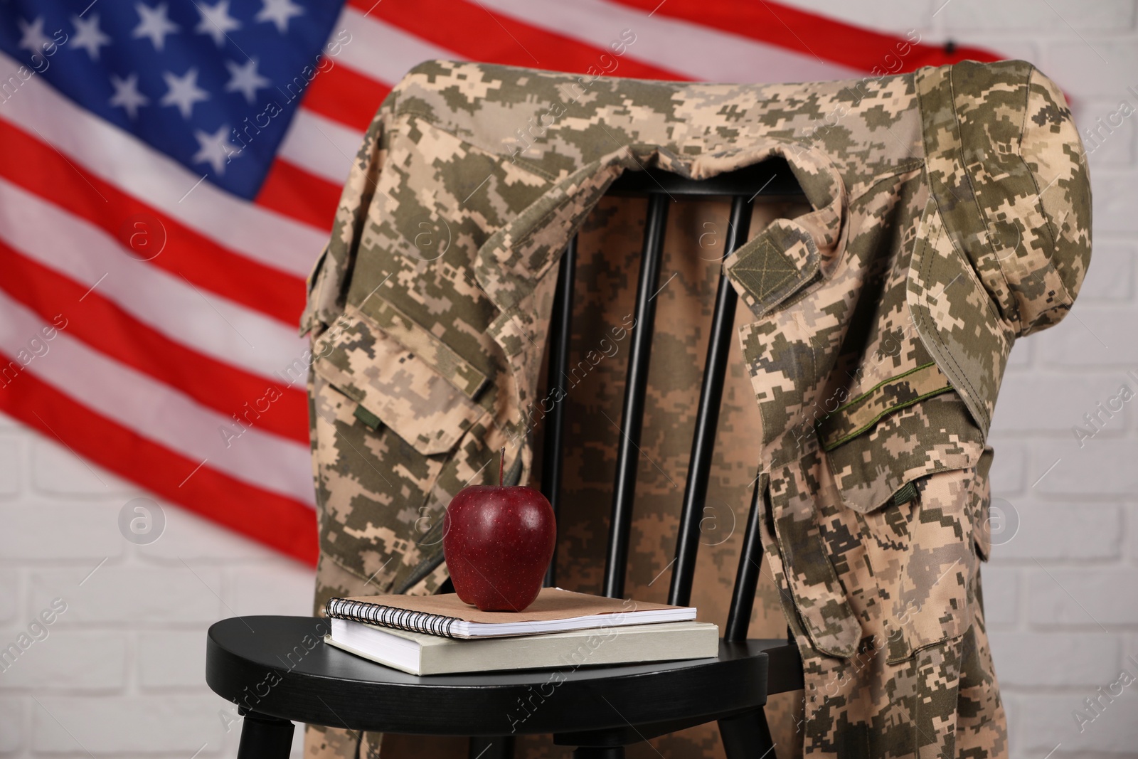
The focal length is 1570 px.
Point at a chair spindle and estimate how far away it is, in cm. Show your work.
Position in the image: (709, 415)
Opposite edges: (678, 602), (743, 195)
Size in the image = √((743 - 678)² + (602 - 195)²) = 412 px
True size ≈ 32.1 cm
Distance from the camera = focal length · true size / size in the image = 1570 · 32.1 / 412 = 122.3 cm
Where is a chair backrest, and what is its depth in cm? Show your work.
Position in the image: (636, 381)
Opposite edges: (671, 600), (681, 176)
Size in the image = √((681 - 671)² + (600 - 176)²) = 424 px
True size ≈ 33.5 cm
Distance from the camera = focal length · true size / size in the image = 1570 · 33.5 / 424 = 124.0 cm
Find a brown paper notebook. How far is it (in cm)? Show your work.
Position in the image: (502, 622)
Opposite edges: (328, 614), (693, 614)
Size in the image = 693 - 328 = 365 px
True size ≈ 22.8 cm
Distance from the camera = focal length · true size / size in the image = 1570 · 22.8 / 365 = 98.1 cm
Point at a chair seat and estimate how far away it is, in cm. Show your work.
Position in the image: (475, 699)
Opposite edges: (206, 676), (798, 685)
Size in the image = √((798 - 206)² + (685 - 676)²) = 592 px
True size ≈ 35.0 cm
Distance from the camera = focal length · true size / size in the image = 1570 · 35.0 / 592 = 92.8 cm
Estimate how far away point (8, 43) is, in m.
1.68
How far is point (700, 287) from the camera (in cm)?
134.9
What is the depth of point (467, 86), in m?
1.31
